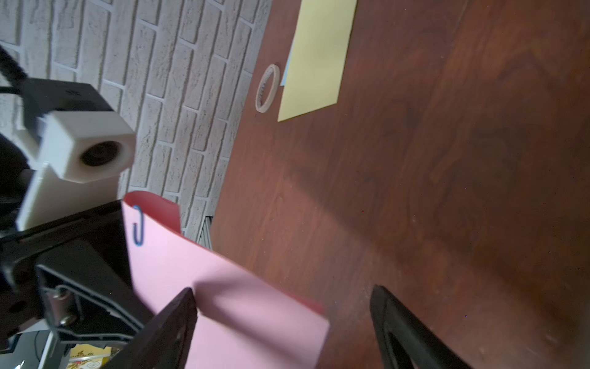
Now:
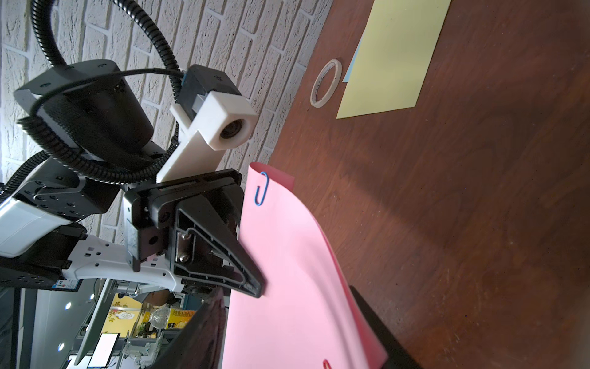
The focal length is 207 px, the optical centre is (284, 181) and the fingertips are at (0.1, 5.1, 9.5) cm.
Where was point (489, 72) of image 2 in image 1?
[387, 65]
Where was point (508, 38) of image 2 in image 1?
[397, 34]
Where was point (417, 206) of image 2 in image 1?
[344, 197]
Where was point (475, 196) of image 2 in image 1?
[385, 181]
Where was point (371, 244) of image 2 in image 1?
[312, 241]
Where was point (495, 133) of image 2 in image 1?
[395, 121]
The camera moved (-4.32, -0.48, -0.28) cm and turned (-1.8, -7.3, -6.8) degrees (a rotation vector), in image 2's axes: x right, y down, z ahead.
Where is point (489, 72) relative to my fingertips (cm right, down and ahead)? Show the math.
Same point in image 1: (387, 65)
Lens distortion: small
With the camera's turn undone = (387, 65) rotated by (1.8, 7.3, 6.8) degrees = (440, 62)
Shift in x = 440 − 489 = -49 px
Pixels from centre = 440 − 284 = 156 px
Depth = (focal length × move right − pixels from centre × move ahead) / shift = (207 × (-4.32) − 156 × (-0.28)) / (-49) = (-894.24 − (-43.68)) / (-49) = -850.56 / (-49) = 17.4 cm
Right of the camera ≈ 17.3 cm
Down from the camera ≈ -8.5 cm
Offset = (right, down, depth) − fingertips = (17.3, -8.5, 17.4) − (0.1, 5.1, 9.5) = (17.2, -13.6, 7.9) cm
Between the fingers? no
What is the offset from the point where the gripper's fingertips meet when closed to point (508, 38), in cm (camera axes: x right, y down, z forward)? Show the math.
Same point in image 1: (397, 34)
Lens distortion: small
With the camera's turn undone = (397, 34) rotated by (1.8, 7.3, 6.8) degrees = (457, 28)
Shift in x = 457 − 508 = -51 px
Pixels from centre = 457 − 284 = 173 px
Depth = (focal length × move right − pixels from centre × move ahead) / shift = (207 × (-4.32) − 173 × (-0.28)) / (-51) = (-894.24 − (-48.44)) / (-51) = -845.8 / (-51) = 16.6 cm
Right of the camera ≈ 18.0 cm
Down from the camera ≈ -10.6 cm
Offset = (right, down, depth) − fingertips = (18.0, -10.6, 16.6) − (0.1, 5.1, 9.5) = (17.9, -15.7, 7.1) cm
Between the fingers? no
